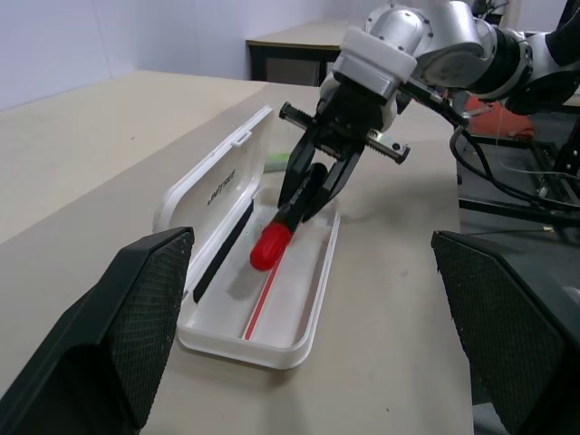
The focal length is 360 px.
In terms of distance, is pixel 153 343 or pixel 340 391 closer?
pixel 153 343

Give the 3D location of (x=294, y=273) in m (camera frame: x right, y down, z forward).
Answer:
(0.004, 0.041, 0.274)

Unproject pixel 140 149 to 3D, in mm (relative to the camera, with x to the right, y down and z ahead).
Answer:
(-200, -94, 484)

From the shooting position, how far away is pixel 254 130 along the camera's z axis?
0.251 m

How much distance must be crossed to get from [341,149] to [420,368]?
0.165 metres

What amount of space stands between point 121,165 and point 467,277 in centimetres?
44.1

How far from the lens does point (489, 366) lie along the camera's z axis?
75 millimetres

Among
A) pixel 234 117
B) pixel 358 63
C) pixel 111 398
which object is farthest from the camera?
pixel 234 117

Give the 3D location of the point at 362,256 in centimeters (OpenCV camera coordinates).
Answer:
(6.1, 3.0, 29.6)

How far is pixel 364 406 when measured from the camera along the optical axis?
0.190 metres

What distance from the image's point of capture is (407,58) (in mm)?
230

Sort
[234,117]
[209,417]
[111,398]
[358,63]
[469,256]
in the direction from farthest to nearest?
[234,117] → [358,63] → [209,417] → [469,256] → [111,398]

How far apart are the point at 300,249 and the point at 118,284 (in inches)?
9.23

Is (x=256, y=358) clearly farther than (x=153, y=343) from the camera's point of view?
Yes

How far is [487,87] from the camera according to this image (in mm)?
336

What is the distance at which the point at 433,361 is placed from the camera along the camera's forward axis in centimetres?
21.4

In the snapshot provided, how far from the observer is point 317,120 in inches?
10.95

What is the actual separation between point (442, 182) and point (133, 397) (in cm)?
41.1

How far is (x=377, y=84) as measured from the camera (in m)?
0.234

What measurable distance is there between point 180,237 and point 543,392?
0.084 meters

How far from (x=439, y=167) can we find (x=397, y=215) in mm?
142

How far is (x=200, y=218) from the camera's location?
0.215 metres

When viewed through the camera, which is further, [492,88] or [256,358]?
[492,88]
